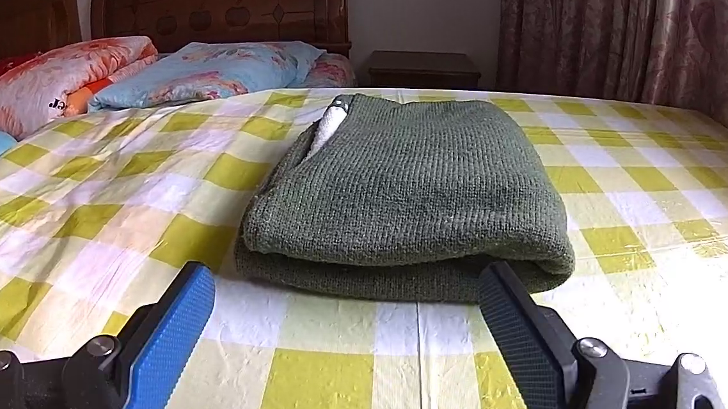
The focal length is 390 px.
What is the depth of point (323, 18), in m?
1.77
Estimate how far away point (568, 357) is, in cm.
6.4
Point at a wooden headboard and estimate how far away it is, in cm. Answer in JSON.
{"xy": [220, 4], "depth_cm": 178.9}
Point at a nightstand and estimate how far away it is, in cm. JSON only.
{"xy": [425, 68], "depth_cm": 162.3}
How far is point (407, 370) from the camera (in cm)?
18.7
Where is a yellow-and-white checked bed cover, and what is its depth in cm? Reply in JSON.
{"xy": [329, 400], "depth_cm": 17.2}
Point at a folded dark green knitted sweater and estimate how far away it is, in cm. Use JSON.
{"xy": [405, 195], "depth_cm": 23.6}
